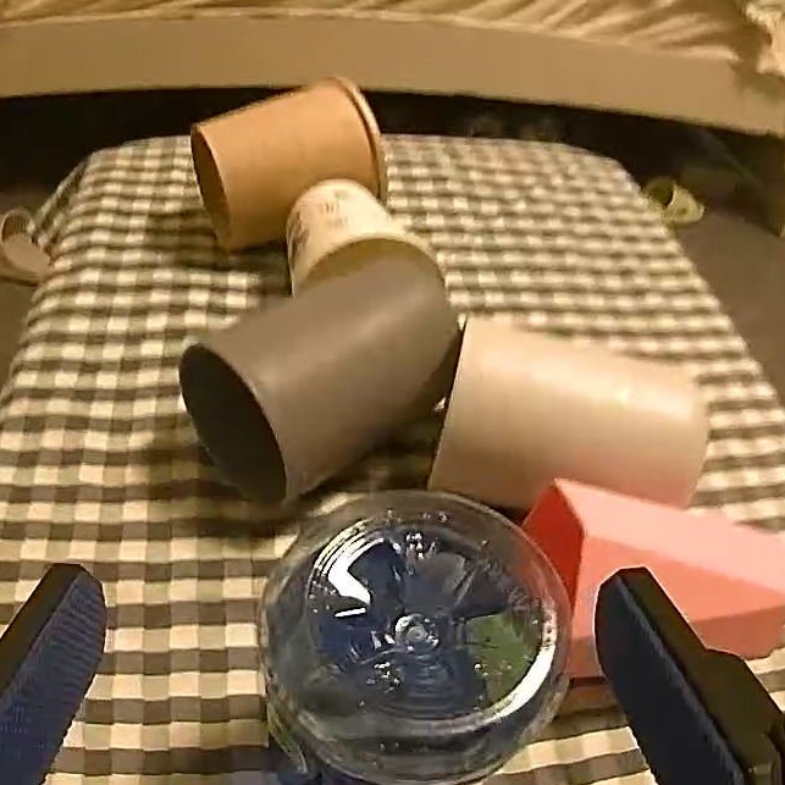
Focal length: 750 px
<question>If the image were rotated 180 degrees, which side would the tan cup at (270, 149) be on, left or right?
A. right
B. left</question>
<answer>A</answer>
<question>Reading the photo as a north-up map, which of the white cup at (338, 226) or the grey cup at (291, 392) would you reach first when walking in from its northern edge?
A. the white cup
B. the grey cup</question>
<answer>A</answer>
